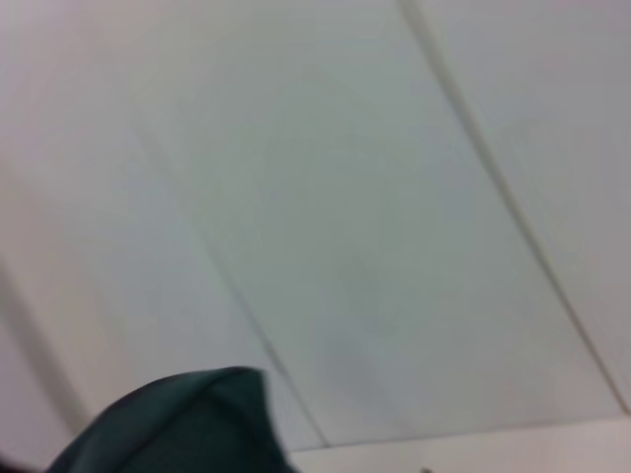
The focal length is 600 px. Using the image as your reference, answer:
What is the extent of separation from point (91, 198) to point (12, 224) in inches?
14.45

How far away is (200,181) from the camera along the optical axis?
0.705 m

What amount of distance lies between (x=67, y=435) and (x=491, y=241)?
1.165 m

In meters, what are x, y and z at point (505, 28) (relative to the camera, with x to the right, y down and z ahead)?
(0.127, -0.147, 0.419)

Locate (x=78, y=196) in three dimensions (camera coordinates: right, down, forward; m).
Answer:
(-0.375, -0.065, 0.926)

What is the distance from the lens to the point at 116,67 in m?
0.732

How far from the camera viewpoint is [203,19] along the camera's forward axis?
1.984ft

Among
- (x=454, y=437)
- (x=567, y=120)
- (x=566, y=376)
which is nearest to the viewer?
(x=567, y=120)

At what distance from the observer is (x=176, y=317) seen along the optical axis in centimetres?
86.8

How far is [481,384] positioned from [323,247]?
0.200 m

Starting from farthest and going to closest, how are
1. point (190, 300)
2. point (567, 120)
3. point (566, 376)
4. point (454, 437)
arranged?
point (190, 300), point (454, 437), point (566, 376), point (567, 120)

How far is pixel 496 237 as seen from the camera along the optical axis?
481 millimetres

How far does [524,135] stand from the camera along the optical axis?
0.437 metres

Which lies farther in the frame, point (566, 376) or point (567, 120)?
point (566, 376)

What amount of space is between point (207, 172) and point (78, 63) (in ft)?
0.846

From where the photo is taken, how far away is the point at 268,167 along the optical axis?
620 mm

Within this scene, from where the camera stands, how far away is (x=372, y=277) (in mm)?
582

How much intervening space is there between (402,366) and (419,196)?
186 millimetres

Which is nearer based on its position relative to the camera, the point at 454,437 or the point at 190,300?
the point at 454,437

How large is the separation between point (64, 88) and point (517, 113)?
2.121ft

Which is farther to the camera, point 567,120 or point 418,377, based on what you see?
point 418,377

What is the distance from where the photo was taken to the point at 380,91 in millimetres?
501

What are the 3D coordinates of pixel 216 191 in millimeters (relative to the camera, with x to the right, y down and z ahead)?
(-123, -55, 693)
